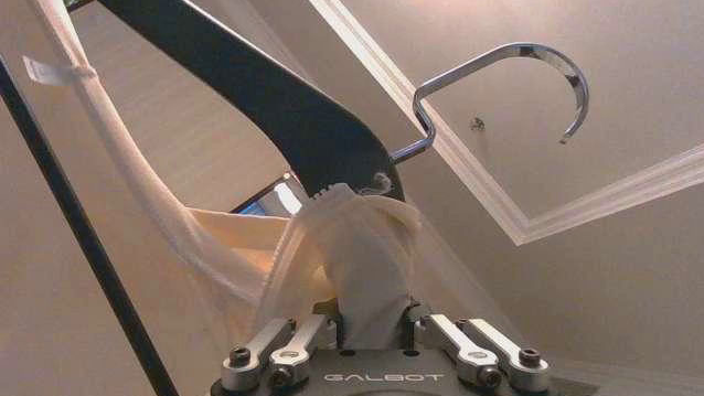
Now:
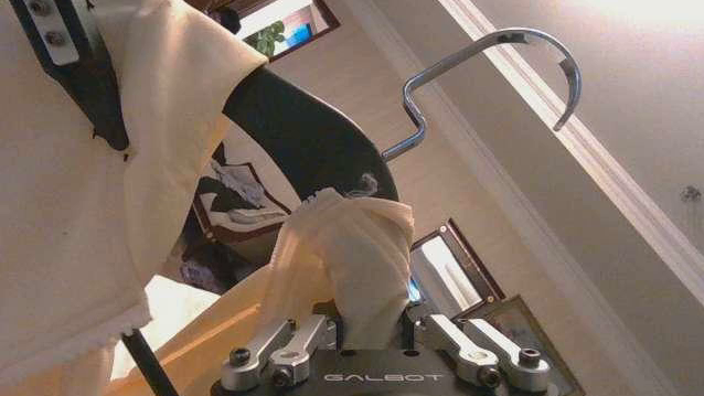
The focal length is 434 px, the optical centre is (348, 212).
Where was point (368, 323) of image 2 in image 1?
moved
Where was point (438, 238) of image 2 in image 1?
[283, 185]
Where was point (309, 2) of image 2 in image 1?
out of view
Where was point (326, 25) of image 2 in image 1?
out of view
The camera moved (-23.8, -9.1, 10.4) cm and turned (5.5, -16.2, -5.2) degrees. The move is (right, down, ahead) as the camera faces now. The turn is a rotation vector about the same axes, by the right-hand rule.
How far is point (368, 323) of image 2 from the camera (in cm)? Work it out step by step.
Same point in image 1: it moved, so can't triangulate
Depth by eye ~ 17.1 cm
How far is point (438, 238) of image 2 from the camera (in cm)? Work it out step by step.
Same point in image 1: (283, 185)
Lens distortion: small
Without the rotation = (283, 185) rotated by (-5.5, 16.2, 5.2) degrees = (407, 227)
Parallax in x = 407 - 438 = -31 px
Pixels from centre = 407 - 348 = 59 px
Depth = (focal length * move right - pixels from centre * move ahead) / parallax = (434 * (-23.8) - 59 * 10.4) / (-31) = (-10329.2 - 613.6) / (-31) = -10942.8 / (-31) = 353.0 cm
